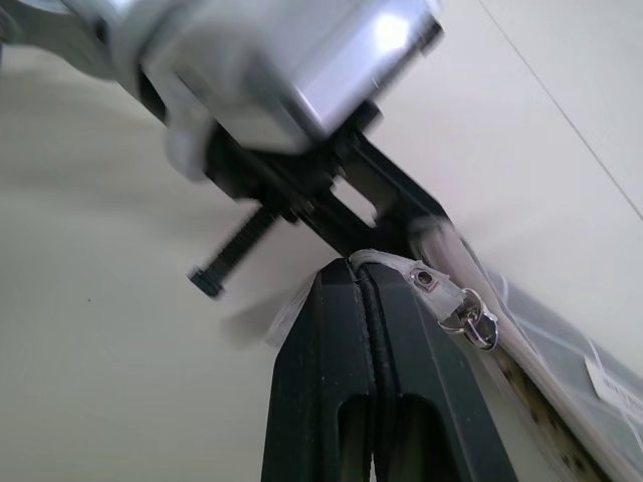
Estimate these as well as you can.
Query: How much distance separates the camera from the spot at pixel column 209, row 161, in millimeters? Leave out the unit.
Result: 120
Query: Please report the distance between the lens and the spot at pixel column 450, row 356. Answer in millimeters. Leave out the unit.
Result: 64
Query: Give me the range from the camera to the spot at pixel column 436, row 355. Answer in millimeters. Leave out the unit.
Result: 63
Query: i need the depth for the spot at pixel column 153, row 26
Answer in millimeters. Leave out the unit.
Result: 91
Query: dist the spot at pixel column 436, row 355 to the spot at pixel column 450, row 356, in millimeters? Leave out the unit.
Result: 3
Query: Between the spot at pixel column 308, row 91 and the spot at pixel column 314, row 177, what's closest to the camera?
Result: spot at pixel column 308, row 91
